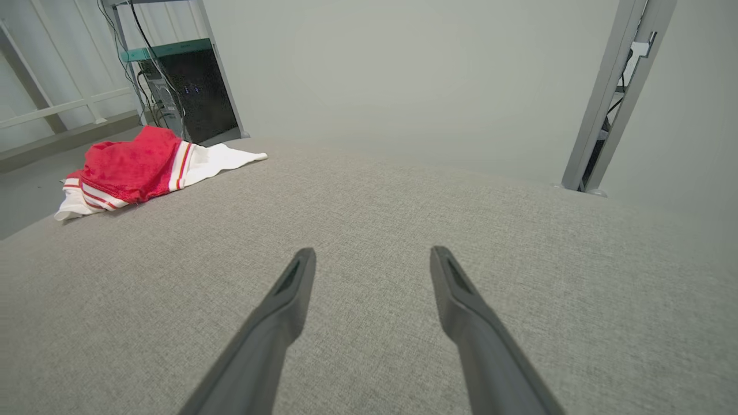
I want the one farther from the camera, the garment at (139, 167) or point (199, 321). Tell me briefly.
The garment at (139, 167) is deeper.
What distance is point (549, 273) from the camera at? Tell me briefly.
197 mm or so.
Determine whether point (243, 240) is positioned at a distance of less than 100 mm from the camera. (yes/no)
no
Is it point (131, 358) or point (678, 144) that's closer to the camera? Tell me briefly.
Point (131, 358), I think.
Please report the distance between the lens and point (191, 347). Tell me briefly.
Looks like 174 mm.
Point (589, 338): less than 100 mm from camera? (yes/no)
no
